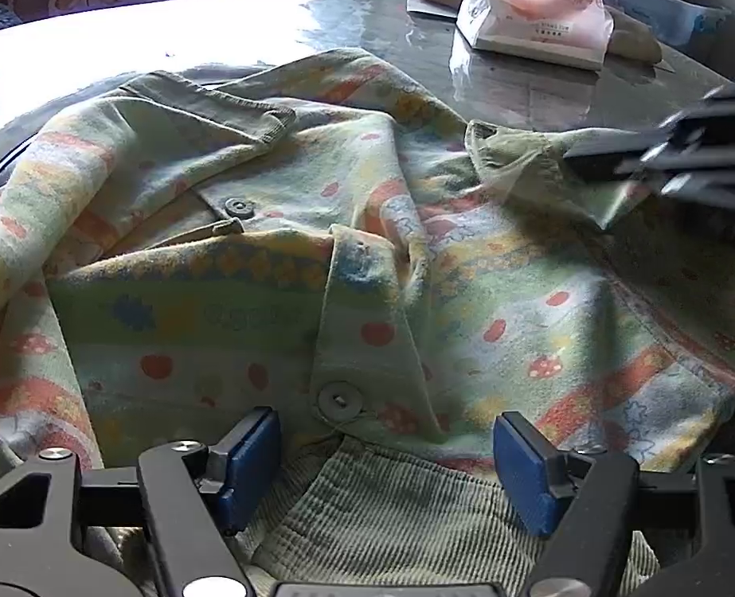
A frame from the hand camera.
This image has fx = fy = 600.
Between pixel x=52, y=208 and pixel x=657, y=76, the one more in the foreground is pixel x=52, y=208.
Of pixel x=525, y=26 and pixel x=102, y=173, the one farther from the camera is pixel x=525, y=26.
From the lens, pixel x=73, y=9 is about 138.2 centimetres away.
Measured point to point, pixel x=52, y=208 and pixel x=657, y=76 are 54.2 centimetres apart.
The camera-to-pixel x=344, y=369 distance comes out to 16.4 centimetres.
